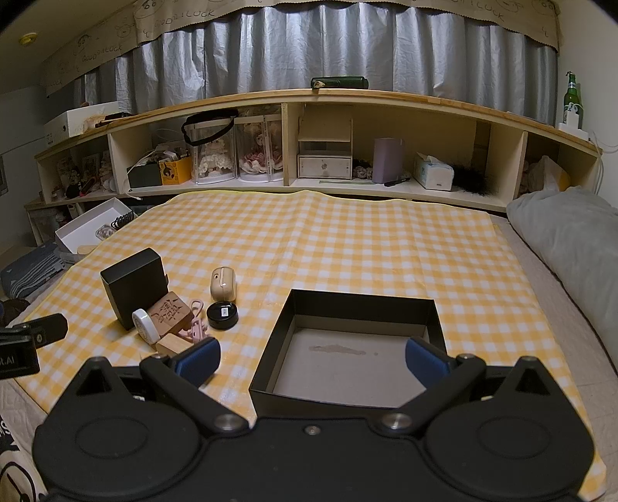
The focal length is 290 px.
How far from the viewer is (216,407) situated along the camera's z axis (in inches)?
2.38

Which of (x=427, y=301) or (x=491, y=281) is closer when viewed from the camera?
(x=427, y=301)

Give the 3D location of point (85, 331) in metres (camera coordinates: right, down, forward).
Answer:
(-0.396, 0.107, 0.371)

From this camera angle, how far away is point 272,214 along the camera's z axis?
2.341 feet

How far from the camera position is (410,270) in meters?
0.524

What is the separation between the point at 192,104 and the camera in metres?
0.708

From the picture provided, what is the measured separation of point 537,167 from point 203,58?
1.378m

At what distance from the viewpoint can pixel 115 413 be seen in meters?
0.049

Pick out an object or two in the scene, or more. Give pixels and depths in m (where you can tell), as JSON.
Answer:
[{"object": "grey pillow", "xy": [572, 239]}, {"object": "open black tray", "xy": [347, 347], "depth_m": 0.385}]

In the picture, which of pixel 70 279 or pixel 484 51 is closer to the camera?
pixel 70 279

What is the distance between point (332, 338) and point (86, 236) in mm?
917

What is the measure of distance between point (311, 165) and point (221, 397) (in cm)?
74.3

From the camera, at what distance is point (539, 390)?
2.48 inches

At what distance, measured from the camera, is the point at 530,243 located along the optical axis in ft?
1.858

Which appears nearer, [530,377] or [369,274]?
[530,377]

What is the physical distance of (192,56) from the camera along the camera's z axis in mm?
895

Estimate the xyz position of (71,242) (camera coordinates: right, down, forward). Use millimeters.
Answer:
(-812, -89, 702)

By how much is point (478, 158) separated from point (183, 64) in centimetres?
124.3
